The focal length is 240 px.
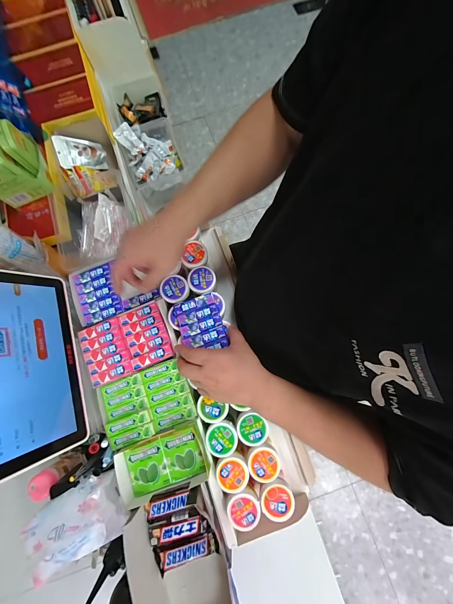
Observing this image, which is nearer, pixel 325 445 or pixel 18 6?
pixel 325 445

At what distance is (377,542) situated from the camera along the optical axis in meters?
1.148

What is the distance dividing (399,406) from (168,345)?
34.3cm

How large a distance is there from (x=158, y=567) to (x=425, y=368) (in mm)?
488

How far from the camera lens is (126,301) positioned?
0.450 meters

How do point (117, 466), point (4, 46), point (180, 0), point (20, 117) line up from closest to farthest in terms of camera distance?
point (117, 466) < point (20, 117) < point (4, 46) < point (180, 0)

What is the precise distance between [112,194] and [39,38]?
0.461 m

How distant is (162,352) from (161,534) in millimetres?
283

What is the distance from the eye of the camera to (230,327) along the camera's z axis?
1.348ft

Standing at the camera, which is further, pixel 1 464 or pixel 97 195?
pixel 97 195

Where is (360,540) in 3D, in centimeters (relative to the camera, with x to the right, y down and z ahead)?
(65.1, 116.0, 114.7)

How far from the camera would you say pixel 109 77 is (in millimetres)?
678

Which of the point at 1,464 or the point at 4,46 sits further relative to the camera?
the point at 4,46

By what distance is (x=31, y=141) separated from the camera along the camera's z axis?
0.471m

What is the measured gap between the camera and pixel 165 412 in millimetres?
416

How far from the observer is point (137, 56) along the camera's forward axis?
2.182 ft

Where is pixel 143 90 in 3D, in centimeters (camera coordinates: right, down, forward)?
(-26.2, -66.6, 74.3)

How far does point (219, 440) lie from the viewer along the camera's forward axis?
15.83 inches

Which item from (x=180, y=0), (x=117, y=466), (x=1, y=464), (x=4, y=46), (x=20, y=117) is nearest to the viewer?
(x=1, y=464)

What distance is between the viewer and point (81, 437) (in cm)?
33.0

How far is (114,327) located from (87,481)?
250 millimetres

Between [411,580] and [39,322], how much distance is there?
6.170 ft

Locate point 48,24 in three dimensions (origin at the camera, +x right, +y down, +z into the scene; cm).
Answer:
(-43.9, -68.3, 58.2)
